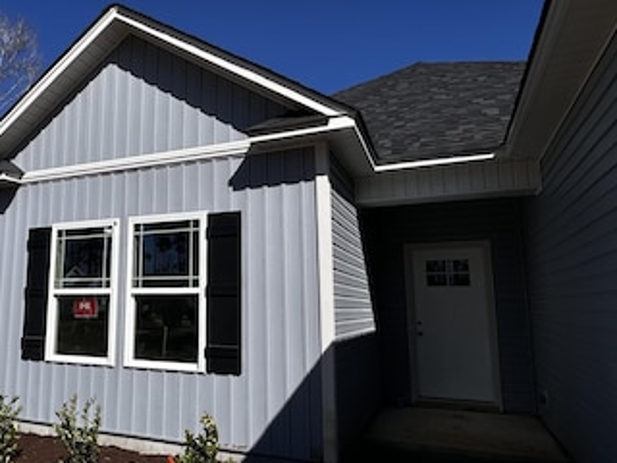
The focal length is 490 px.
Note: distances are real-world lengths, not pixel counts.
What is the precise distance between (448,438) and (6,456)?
4249 mm

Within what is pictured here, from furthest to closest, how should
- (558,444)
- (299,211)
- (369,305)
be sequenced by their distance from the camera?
(369,305)
(558,444)
(299,211)

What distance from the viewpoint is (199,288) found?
4.53 metres

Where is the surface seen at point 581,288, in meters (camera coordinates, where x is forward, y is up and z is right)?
(4.32, -0.44, 2.01)

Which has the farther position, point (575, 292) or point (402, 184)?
point (402, 184)

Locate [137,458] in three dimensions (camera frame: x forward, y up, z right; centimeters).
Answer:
(434, -210, -159)

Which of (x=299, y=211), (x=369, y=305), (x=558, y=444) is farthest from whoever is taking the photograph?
(x=369, y=305)

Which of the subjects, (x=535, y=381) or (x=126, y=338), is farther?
(x=535, y=381)

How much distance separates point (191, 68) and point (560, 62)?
311 cm

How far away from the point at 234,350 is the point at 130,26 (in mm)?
3488

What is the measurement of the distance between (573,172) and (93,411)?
15.6ft

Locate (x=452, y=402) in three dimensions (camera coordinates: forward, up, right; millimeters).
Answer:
(6855, -2193, 1737)

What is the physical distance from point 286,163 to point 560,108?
217 centimetres

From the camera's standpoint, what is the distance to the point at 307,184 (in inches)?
175

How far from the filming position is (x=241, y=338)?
4.39 metres

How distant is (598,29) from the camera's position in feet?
10.8

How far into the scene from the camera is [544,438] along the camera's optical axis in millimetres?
5477

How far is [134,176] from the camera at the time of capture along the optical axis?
16.1ft

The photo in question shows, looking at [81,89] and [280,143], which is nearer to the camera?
[280,143]

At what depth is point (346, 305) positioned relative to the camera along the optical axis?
4933 mm

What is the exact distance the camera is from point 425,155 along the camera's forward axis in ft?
17.8

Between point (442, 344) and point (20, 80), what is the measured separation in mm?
21535

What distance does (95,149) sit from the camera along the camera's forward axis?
5121 millimetres
